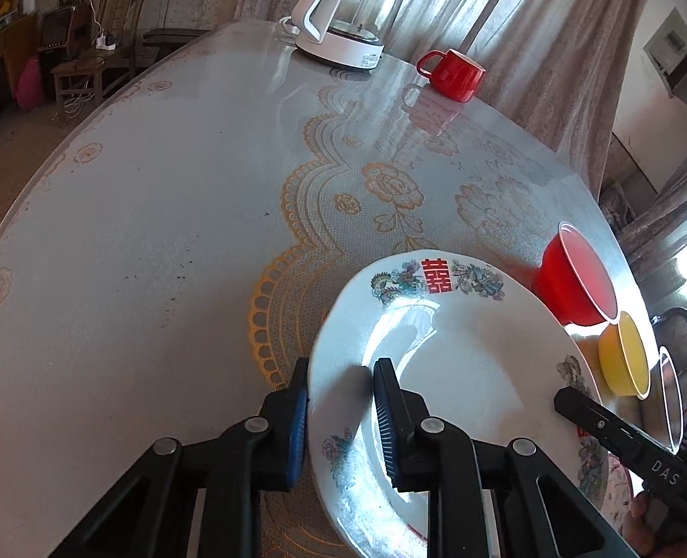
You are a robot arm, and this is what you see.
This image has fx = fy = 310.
From the camera's viewpoint, the farther of the surface at (333,464) and the surface at (440,75) is the surface at (440,75).
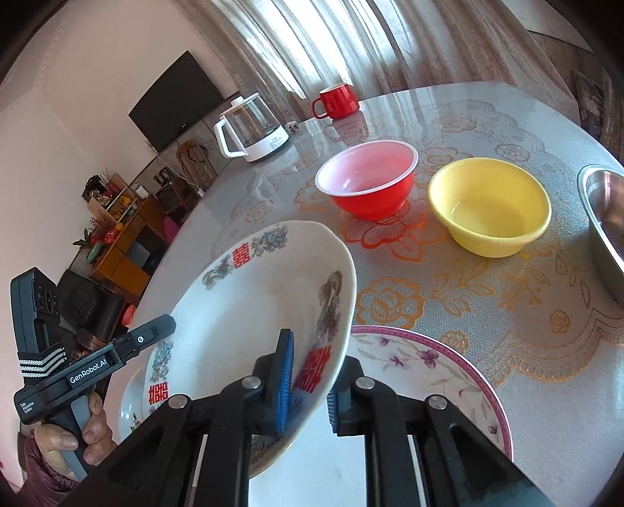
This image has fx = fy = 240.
From the camera's viewpoint, the farther of the surface at (250,295) and the surface at (361,136) is the surface at (361,136).
